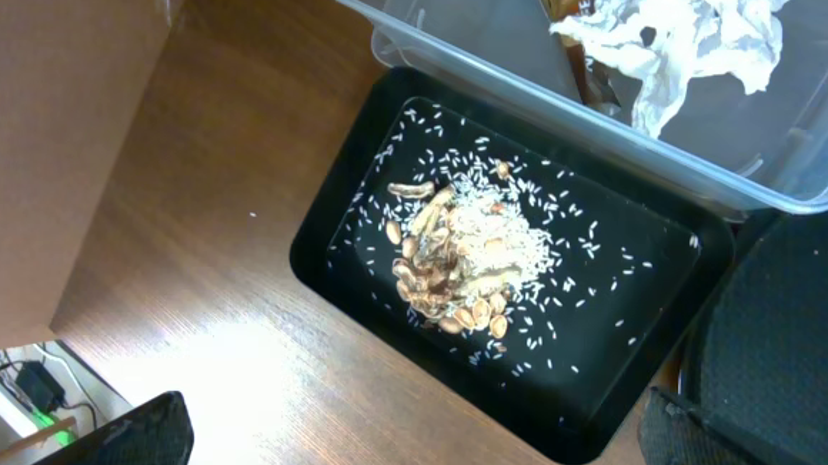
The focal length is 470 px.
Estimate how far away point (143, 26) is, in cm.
45.7
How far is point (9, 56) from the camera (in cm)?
37.2
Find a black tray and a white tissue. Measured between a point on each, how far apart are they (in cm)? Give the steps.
Black tray: at (563, 405), depth ≈ 34.0 cm
White tissue: at (718, 29), depth ≈ 27.8 cm
Gap in the image plane ≈ 25.9 cm
Depth gap = 34.0 - 27.8 = 6.2 cm
Straight-line distance = √(gap in the image plane² + depth gap²) = √(25.9² + 6.2²) = 26.6 cm
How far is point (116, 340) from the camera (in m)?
0.50
